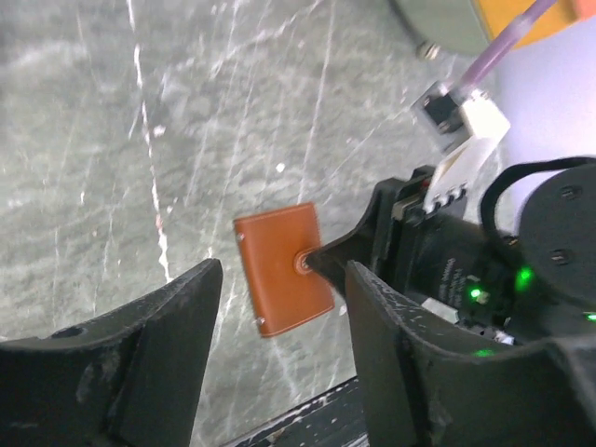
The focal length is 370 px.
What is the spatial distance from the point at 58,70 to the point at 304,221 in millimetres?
215

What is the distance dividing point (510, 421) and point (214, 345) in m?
0.278

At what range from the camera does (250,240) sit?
0.994ft

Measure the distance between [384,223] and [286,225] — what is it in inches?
4.42

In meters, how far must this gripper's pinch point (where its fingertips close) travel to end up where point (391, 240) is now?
0.103

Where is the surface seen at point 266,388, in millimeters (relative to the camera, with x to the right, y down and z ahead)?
(-27, 144, 321)

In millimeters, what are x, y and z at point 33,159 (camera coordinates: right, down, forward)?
(-167, -42, 229)

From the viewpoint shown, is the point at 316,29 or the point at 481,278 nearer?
the point at 481,278

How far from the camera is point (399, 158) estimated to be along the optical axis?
1.472 feet

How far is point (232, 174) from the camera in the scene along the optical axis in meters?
0.312

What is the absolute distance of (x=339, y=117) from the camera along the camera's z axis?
1.283 feet

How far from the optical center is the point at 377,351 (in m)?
0.093

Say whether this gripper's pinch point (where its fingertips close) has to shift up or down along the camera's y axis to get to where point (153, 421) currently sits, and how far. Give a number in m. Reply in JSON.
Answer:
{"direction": "down", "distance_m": 0.026}

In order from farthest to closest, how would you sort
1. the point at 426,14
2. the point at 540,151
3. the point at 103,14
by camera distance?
1. the point at 540,151
2. the point at 426,14
3. the point at 103,14

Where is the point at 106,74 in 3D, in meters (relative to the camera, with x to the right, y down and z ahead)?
(-0.135, -0.108, 0.257)

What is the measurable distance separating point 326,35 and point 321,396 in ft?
1.216

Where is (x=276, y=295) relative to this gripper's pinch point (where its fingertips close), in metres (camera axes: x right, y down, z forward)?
(-0.019, 0.041, 0.163)

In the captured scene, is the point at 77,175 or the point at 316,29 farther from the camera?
the point at 316,29

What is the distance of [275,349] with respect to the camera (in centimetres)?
32.8

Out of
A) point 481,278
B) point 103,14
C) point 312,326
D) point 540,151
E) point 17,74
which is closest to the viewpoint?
point 481,278

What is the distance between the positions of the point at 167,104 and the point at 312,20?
0.628 ft

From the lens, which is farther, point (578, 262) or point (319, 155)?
point (319, 155)

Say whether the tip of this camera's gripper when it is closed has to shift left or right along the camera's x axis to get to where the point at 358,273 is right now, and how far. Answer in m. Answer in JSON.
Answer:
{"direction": "right", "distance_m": 0.020}

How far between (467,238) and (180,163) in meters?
0.213

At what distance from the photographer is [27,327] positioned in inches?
8.77

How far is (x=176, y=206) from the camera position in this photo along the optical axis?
0.925 feet

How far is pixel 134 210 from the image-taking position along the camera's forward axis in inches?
10.36
